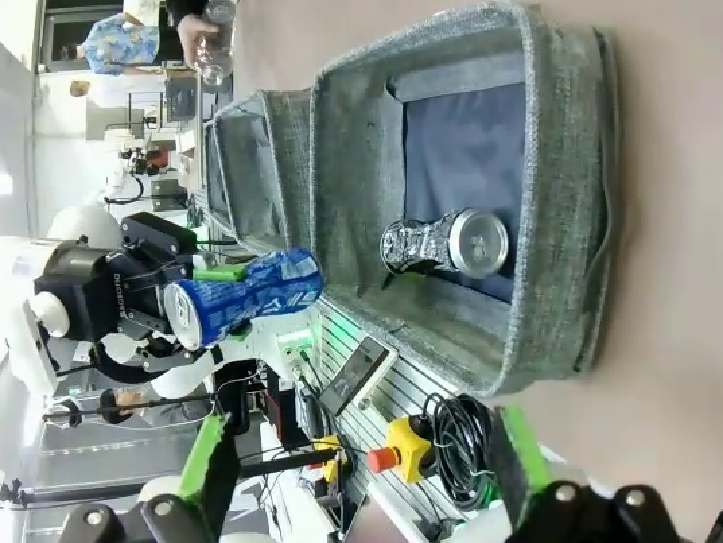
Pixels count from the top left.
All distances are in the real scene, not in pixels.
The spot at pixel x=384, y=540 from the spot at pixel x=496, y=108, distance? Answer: 73.0 cm
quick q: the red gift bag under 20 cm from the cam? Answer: not visible
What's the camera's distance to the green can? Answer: no green can visible
